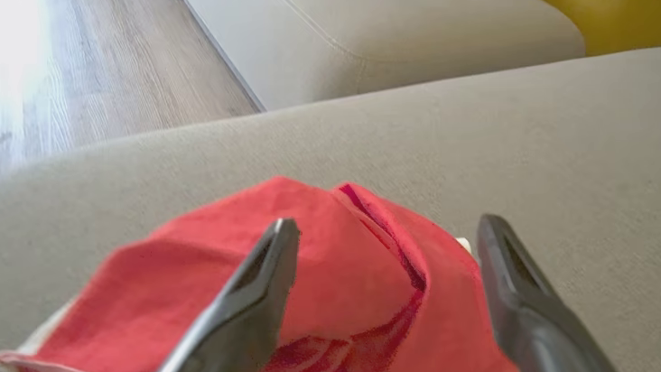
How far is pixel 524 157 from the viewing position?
16.04 inches

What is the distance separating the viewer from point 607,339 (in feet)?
0.890

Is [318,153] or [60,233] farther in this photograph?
[318,153]

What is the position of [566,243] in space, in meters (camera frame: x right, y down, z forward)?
(0.181, 0.045, 0.328)

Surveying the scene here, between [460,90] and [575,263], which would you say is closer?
[575,263]

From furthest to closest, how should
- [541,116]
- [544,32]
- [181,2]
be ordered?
[181,2], [544,32], [541,116]

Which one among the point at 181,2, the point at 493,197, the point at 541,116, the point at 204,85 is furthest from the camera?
the point at 181,2

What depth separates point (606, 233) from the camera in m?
0.339

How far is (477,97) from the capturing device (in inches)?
19.18

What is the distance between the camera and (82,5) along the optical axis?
1.427 metres

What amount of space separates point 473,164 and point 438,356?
24.8 centimetres

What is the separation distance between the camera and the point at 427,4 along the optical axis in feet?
2.329

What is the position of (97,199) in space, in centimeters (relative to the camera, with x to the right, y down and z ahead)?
(-17.6, 1.0, 36.2)

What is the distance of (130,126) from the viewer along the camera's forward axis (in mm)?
996

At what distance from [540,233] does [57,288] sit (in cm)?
33.5

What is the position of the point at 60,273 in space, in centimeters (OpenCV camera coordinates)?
(-17.4, 5.6, 31.3)

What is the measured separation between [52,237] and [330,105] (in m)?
0.264

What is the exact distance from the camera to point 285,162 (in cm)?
39.3

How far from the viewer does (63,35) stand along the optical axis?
1.279 m

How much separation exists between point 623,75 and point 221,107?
831mm

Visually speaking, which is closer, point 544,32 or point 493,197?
point 493,197

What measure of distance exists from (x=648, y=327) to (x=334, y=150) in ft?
0.901

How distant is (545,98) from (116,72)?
103.9 cm
